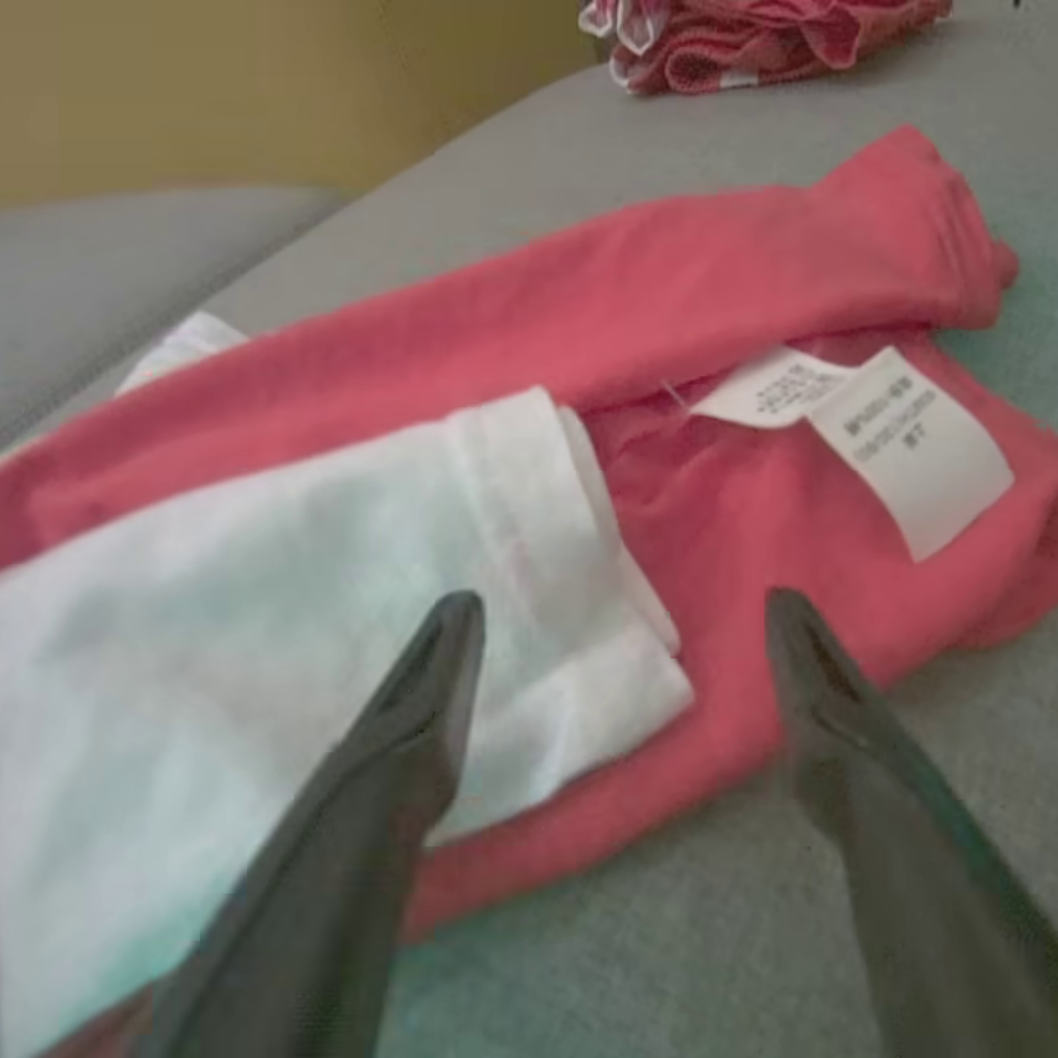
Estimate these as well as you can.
> Of the white care label @ (894, 423) and the garment @ (619, 310), which sits deeper in the scene?
That would be the garment.
> Let me know the length of the white care label @ (894, 423).
I'd put the white care label @ (894, 423) at 0.033 meters.
